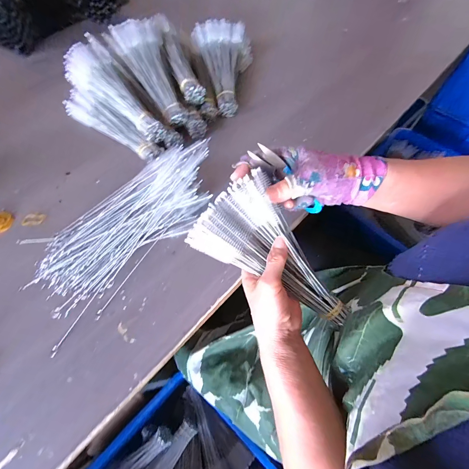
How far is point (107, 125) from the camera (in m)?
0.478
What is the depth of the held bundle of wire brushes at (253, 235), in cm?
31.9
